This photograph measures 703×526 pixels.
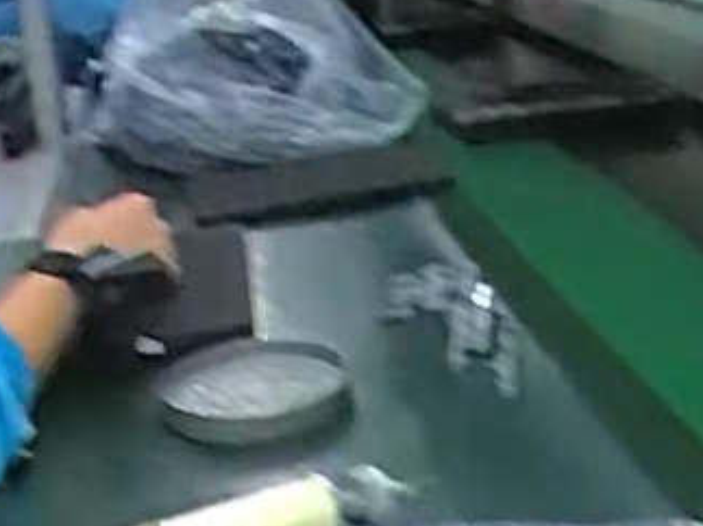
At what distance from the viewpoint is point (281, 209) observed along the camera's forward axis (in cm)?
121.6

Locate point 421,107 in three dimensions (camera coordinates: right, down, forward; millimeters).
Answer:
(70, -158, 1304)

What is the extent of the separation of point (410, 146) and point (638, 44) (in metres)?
1.176

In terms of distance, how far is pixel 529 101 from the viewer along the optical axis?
1.359 m

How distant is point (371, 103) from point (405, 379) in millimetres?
573

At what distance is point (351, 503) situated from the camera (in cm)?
62.1

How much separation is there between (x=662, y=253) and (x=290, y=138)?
0.378 m

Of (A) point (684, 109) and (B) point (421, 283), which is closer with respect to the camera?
(B) point (421, 283)

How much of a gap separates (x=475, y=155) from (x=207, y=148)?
0.899 feet

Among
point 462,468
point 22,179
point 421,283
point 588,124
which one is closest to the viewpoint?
point 462,468

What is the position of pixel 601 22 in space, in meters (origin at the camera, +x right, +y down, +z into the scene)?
(0.443, -0.427, 2.305)

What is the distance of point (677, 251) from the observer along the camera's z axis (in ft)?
3.780

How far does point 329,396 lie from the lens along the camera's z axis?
0.764 meters

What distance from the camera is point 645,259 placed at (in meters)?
1.195

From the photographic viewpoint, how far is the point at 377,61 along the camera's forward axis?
128.5cm

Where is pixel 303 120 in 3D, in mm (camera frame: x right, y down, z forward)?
(-48, -143, 1284)

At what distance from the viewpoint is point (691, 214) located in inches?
53.82

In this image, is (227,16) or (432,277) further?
(227,16)

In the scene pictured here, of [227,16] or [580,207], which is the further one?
[227,16]

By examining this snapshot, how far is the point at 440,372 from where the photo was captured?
0.797 metres

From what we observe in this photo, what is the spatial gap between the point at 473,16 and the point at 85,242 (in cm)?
127.0

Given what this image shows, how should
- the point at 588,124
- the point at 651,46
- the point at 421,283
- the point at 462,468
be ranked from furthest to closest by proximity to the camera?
the point at 651,46
the point at 588,124
the point at 421,283
the point at 462,468

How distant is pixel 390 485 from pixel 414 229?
0.469 m
